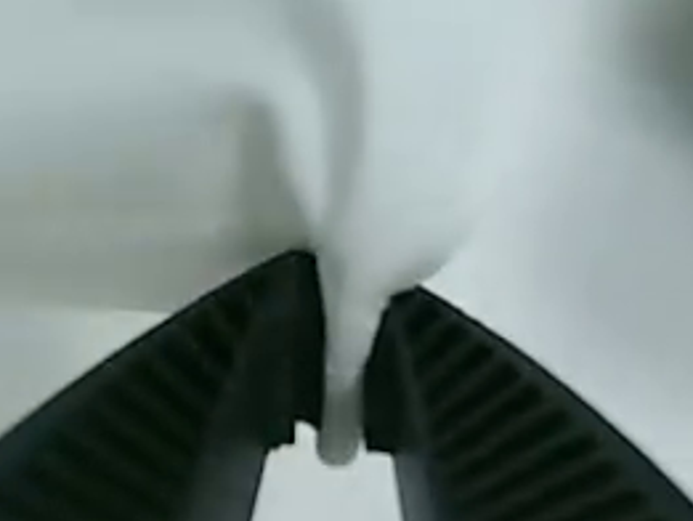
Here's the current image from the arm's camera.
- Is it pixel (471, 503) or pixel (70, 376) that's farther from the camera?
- Pixel (70, 376).
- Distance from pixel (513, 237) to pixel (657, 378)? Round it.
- Approximately 0.03 metres.
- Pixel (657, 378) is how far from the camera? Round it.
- Approximately 0.20 metres.
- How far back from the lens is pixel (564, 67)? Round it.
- Approximately 0.19 metres.
